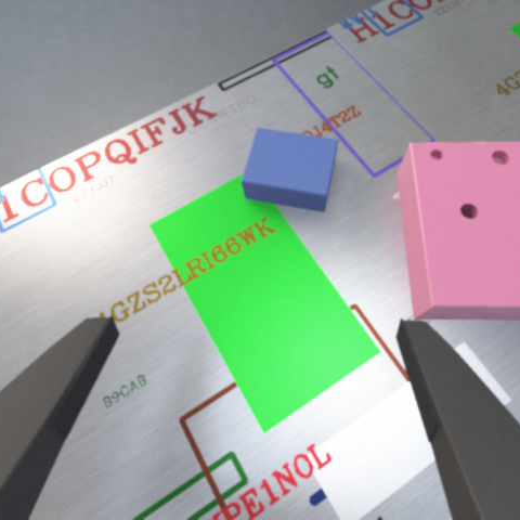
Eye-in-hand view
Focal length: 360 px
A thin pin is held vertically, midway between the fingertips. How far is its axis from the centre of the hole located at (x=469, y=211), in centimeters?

approximately 12.8 centimetres

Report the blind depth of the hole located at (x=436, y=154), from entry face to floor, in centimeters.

approximately 0.6 centimetres

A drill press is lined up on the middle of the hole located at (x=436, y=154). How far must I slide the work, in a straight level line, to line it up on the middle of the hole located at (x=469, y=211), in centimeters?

approximately 3.9 centimetres

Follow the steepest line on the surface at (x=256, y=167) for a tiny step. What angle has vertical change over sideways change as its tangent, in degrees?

approximately 0 degrees

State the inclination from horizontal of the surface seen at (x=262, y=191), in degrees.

approximately 89 degrees

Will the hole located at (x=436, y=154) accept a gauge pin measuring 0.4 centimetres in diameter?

yes

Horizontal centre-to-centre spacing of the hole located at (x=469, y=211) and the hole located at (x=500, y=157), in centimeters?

approximately 4.1 centimetres

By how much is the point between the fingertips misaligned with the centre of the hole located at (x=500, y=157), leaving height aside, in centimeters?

approximately 16.7 centimetres

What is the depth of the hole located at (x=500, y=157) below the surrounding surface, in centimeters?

approximately 0.6 centimetres

